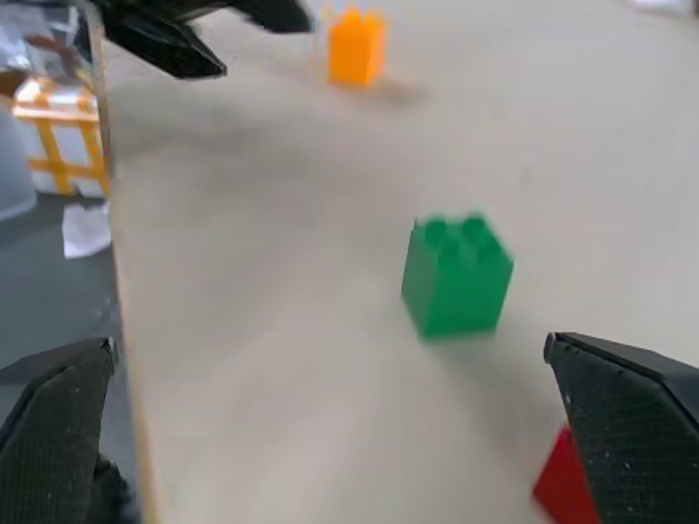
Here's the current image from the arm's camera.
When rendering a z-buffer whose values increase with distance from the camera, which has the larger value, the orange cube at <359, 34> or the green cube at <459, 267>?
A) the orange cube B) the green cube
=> A)
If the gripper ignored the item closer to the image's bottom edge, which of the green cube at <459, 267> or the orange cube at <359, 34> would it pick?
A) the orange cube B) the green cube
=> A)
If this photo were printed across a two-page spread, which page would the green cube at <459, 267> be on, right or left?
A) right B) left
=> A)
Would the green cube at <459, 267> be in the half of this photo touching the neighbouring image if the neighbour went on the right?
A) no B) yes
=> B)
